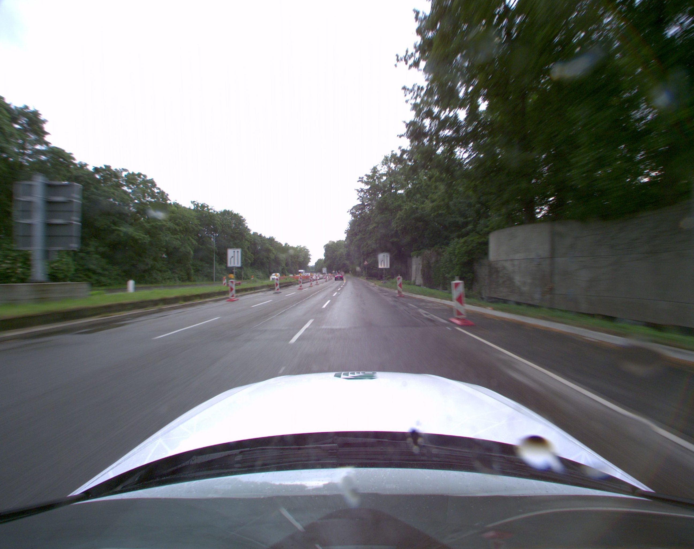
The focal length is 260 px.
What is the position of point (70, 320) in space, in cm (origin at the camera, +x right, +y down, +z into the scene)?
(-894, 149, 824)

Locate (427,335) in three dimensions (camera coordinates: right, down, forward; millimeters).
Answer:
(1850, 1506, 6353)

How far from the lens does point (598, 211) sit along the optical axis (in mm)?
9868

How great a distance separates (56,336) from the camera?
24.1 feet

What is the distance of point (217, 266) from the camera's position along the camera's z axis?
5214cm

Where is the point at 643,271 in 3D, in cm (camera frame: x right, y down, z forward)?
(978, -5, 870)

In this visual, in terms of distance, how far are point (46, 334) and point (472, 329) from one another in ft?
38.0

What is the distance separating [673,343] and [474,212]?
21658 mm

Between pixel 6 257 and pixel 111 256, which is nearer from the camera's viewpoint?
pixel 6 257

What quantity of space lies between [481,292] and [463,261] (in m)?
4.48

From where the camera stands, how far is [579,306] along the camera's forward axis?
1032 centimetres

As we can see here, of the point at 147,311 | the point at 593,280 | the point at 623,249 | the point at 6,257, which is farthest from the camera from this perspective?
the point at 6,257

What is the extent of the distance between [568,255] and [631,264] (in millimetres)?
1801

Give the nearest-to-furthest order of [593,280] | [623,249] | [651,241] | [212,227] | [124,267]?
[651,241] → [623,249] → [593,280] → [124,267] → [212,227]

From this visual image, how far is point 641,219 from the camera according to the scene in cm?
877

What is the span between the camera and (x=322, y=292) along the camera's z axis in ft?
69.9

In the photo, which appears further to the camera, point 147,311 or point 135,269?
point 135,269

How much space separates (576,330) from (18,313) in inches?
580

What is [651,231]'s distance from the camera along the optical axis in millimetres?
8494

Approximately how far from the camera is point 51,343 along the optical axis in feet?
20.6

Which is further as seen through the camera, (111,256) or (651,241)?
(111,256)

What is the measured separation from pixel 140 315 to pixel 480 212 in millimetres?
26489

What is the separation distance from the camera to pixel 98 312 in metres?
9.18
